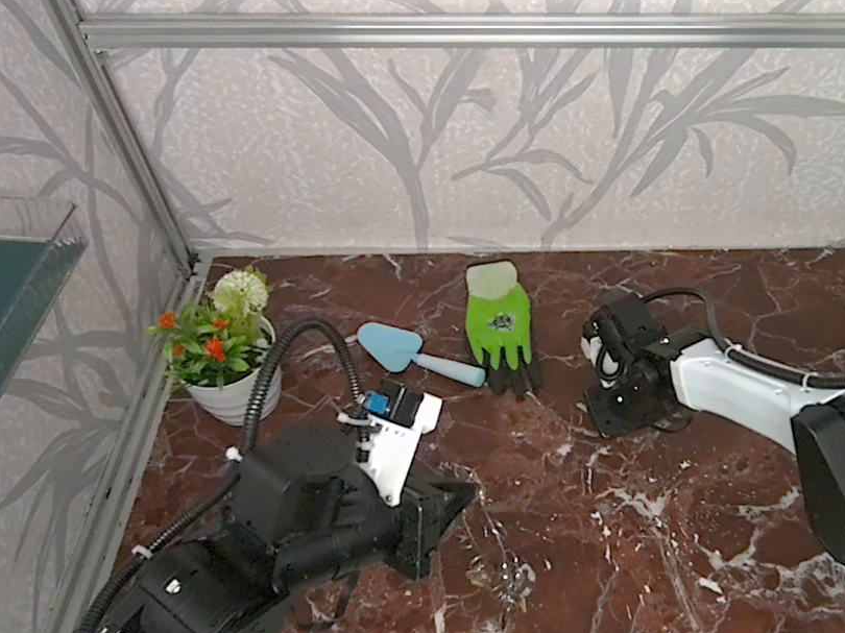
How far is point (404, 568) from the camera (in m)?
0.595
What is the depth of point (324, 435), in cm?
53.4
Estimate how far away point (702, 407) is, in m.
0.734
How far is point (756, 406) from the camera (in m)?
0.654
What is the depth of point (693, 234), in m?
1.254
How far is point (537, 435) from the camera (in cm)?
102.1
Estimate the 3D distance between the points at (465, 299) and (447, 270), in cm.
7.9
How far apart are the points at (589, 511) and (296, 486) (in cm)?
53.2
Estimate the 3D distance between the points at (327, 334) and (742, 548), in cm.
60.5
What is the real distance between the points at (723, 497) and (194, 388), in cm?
66.8
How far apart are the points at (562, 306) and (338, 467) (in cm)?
69.5
